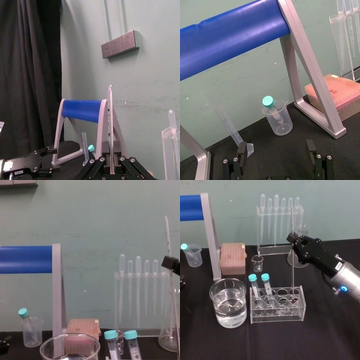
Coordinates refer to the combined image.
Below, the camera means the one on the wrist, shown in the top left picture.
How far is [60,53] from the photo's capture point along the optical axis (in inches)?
52.47

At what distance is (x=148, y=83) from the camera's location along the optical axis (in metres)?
0.73

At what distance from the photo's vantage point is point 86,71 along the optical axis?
1178 millimetres

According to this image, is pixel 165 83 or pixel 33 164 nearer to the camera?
pixel 33 164

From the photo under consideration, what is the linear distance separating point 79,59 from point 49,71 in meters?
0.28

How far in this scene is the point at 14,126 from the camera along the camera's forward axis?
1.17m

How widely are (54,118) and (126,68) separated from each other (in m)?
0.60

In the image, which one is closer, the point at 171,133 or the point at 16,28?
the point at 171,133

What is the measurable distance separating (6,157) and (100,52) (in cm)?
105.0

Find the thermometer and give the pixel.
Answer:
(110, 123)

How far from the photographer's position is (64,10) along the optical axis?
134.7cm

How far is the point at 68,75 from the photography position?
1419 mm

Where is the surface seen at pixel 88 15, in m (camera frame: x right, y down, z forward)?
(-0.009, -0.535, 1.068)

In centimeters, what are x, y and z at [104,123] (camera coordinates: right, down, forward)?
(4.3, 9.7, 42.7)

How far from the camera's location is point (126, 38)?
75.9 cm

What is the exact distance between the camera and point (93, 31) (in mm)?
1043

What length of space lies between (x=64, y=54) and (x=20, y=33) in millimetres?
427

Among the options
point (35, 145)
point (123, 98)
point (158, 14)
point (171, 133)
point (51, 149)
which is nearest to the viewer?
point (171, 133)
